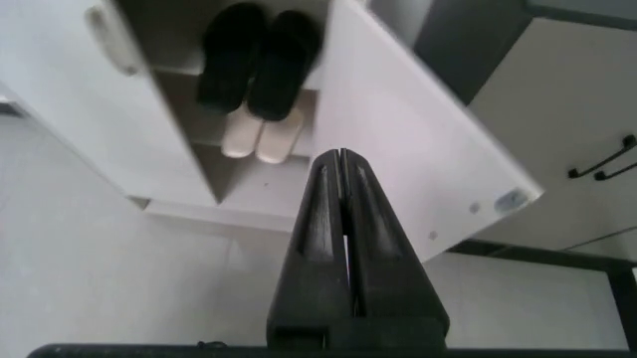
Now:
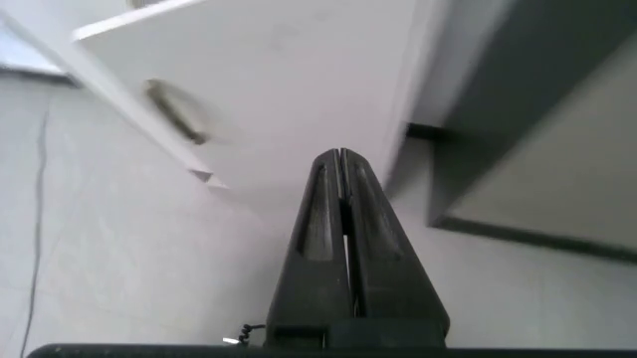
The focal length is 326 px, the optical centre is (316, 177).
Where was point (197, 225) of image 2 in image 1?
[136, 254]
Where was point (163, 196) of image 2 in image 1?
[98, 226]
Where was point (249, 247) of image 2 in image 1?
[192, 273]
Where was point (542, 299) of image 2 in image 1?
[462, 299]
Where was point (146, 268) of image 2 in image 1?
[76, 304]
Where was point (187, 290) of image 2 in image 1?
[124, 325]
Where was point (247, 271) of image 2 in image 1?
[190, 298]
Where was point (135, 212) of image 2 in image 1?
[64, 245]
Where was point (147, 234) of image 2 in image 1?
[78, 267]
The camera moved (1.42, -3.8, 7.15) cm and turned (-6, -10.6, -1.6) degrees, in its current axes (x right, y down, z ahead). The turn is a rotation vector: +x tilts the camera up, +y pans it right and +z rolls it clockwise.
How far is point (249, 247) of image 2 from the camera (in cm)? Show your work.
Match in image 1: (192, 273)
Lens distortion: small
Without the rotation = (192, 273) rotated by (6, 10.6, 1.6) degrees = (257, 231)
Disparity in y = 231 - 247 = -16 px
Pixels from centre = 231 - 177 = 54 px
Depth = (focal length × move down - pixels from centre × move ahead) / disparity = (326 × (-3.8) - 54 × 7.15) / (-16) = (-1238.8 - 386.1) / (-16) = -1624.9 / (-16) = 101.6 cm
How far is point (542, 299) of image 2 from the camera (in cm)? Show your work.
Match in image 1: (462, 299)
Lens distortion: small
Without the rotation = (462, 299) rotated by (6, 10.6, 1.6) degrees = (531, 277)
Disparity in y = 277 - 299 = -22 px
Pixels from centre = 277 - 177 = 100 px
Depth = (focal length × move down - pixels from centre × move ahead) / disparity = (326 × (-3.8) - 100 × 7.15) / (-22) = (-1238.8 - 715) / (-22) = -1953.8 / (-22) = 88.8 cm
